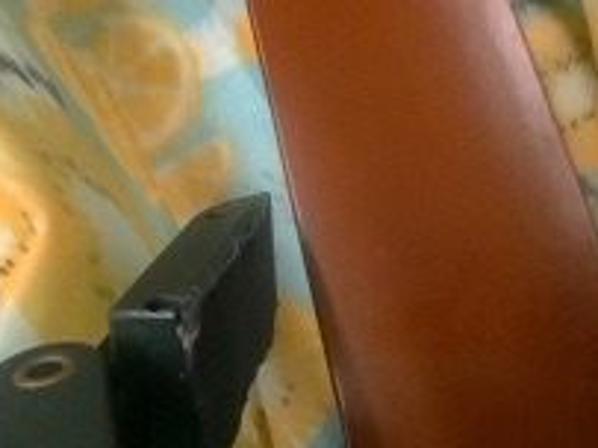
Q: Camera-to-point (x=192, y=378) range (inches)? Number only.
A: 2.8
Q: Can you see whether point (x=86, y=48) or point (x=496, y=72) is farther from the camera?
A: point (x=86, y=48)
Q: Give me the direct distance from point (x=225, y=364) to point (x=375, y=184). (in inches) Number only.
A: 1.4
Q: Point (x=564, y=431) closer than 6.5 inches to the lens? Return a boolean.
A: True
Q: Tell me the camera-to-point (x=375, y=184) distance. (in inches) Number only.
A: 3.8
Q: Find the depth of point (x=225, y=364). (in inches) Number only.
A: 3.1
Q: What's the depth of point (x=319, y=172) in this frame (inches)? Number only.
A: 3.9
